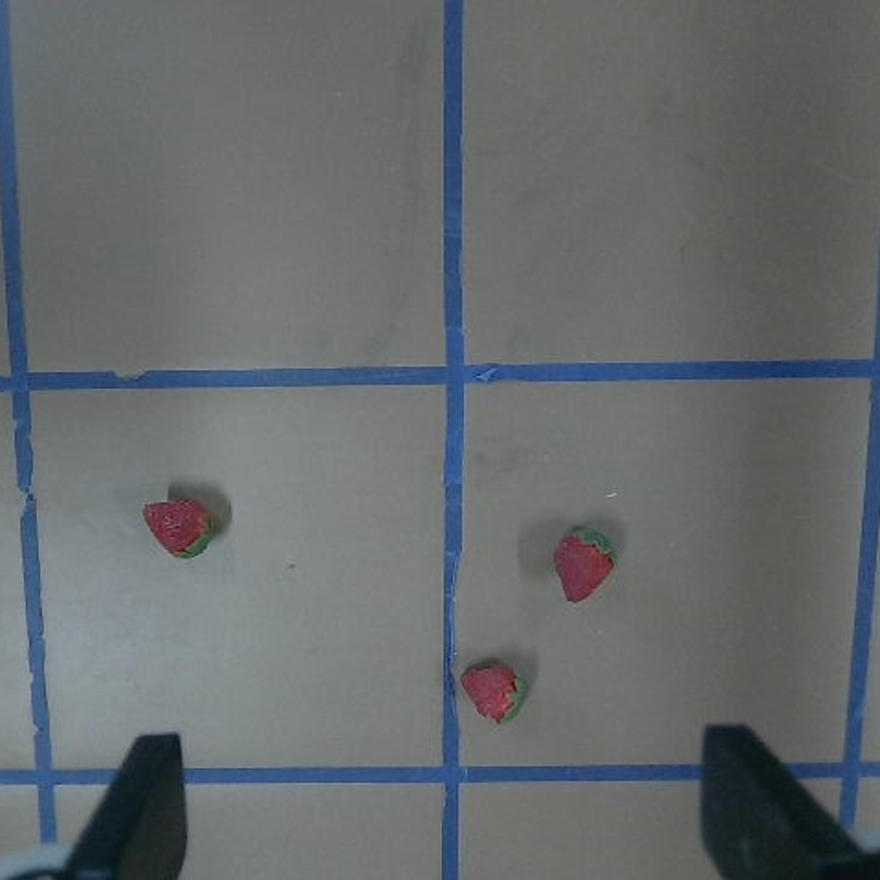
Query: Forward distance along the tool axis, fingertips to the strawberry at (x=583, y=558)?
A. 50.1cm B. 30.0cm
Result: B. 30.0cm
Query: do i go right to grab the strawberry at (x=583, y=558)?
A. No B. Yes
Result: B. Yes
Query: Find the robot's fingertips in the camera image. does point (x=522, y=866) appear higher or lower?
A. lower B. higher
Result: A. lower
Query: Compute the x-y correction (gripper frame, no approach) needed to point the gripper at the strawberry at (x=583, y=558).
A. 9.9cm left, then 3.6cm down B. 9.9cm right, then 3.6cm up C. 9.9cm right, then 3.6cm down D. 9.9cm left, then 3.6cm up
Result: C. 9.9cm right, then 3.6cm down
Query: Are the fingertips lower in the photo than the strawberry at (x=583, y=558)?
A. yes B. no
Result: A. yes
